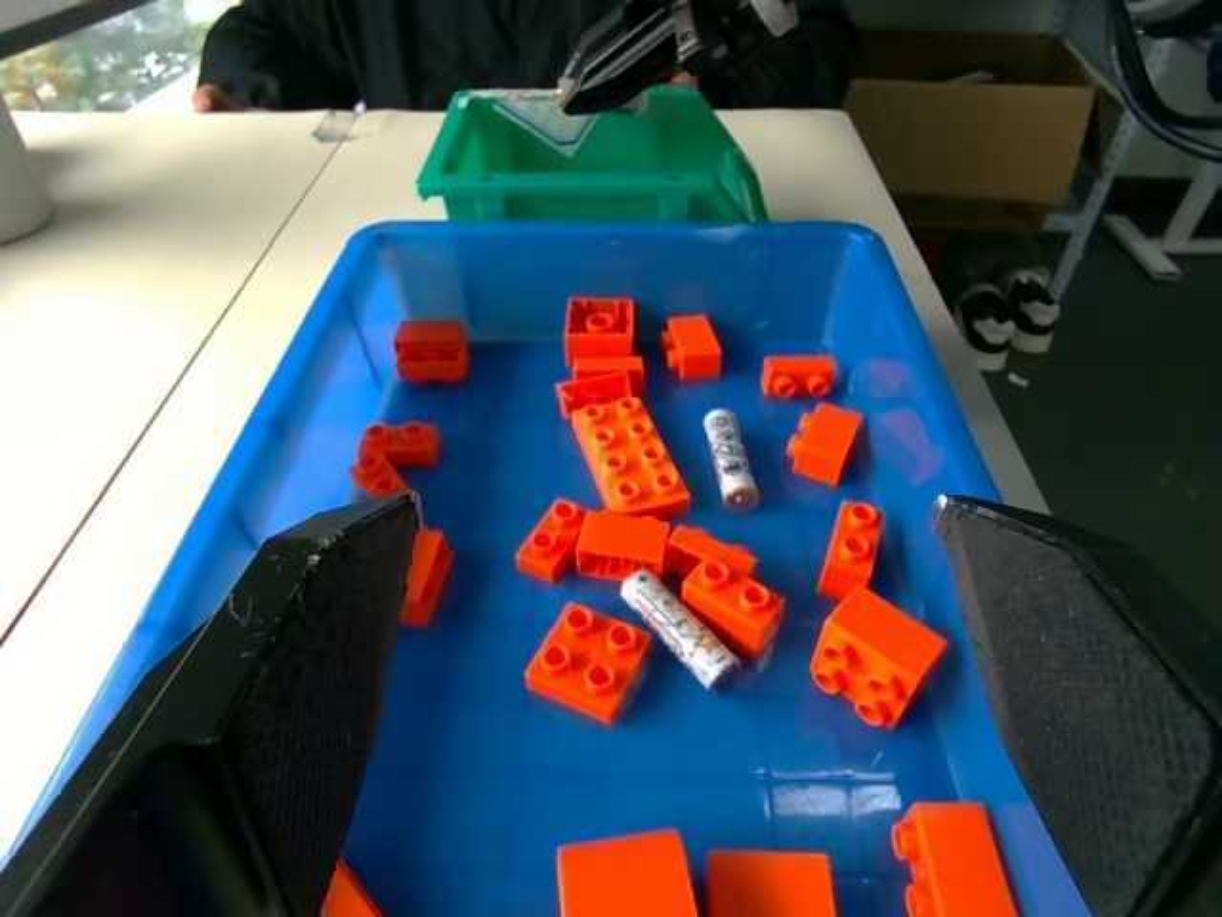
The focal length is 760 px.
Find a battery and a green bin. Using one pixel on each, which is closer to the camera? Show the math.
Battery: at (694, 644), depth ≈ 22.7 cm
Green bin: at (510, 157), depth ≈ 42.4 cm
Comparison: 22.7 < 42.4
Closer to the camera: battery
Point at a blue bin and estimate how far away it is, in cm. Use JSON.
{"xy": [485, 774], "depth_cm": 21.1}
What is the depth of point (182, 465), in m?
0.305
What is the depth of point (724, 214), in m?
0.337
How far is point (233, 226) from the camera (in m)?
0.473
